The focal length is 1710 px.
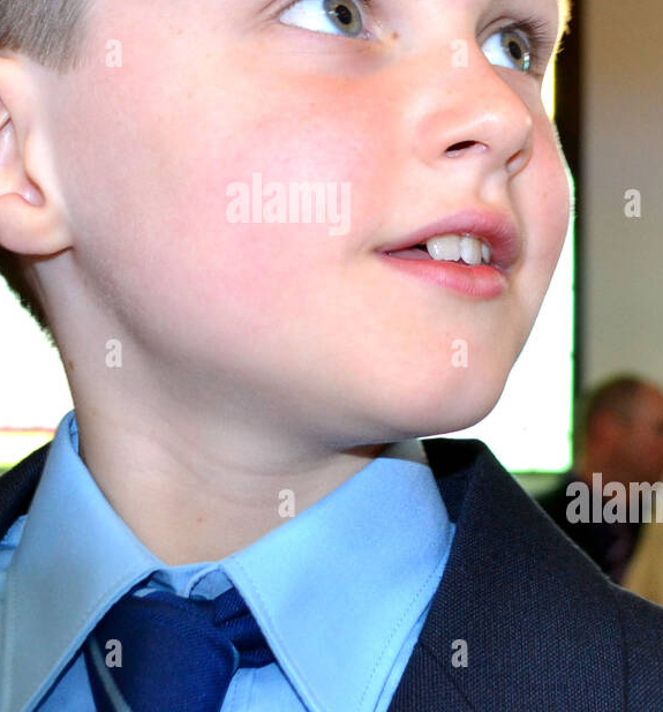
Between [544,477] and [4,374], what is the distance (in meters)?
2.46

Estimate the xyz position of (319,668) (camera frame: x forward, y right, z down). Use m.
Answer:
(1.04, -0.01, 0.19)

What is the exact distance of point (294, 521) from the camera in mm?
1077

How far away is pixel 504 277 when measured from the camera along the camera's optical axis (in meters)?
1.00

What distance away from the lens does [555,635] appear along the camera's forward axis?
41.5 inches

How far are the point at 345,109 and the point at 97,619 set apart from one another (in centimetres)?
35

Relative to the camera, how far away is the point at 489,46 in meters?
1.07

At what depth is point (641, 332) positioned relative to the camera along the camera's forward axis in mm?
7115

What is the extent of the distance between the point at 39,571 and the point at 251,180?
0.33 meters

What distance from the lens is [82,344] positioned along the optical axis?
118cm

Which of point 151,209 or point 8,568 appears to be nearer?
point 151,209

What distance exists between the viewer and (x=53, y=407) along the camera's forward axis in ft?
25.0

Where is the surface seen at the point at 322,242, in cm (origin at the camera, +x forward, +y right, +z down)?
(95, -1, -6)

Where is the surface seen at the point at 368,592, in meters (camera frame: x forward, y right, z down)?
(1.08, 0.02, 0.15)

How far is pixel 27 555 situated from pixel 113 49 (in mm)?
348

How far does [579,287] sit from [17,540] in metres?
6.13

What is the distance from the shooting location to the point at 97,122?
1.07 metres

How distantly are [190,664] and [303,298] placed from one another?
23 cm

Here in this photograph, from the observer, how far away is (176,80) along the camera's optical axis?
100 centimetres

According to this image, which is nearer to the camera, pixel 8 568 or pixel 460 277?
pixel 460 277
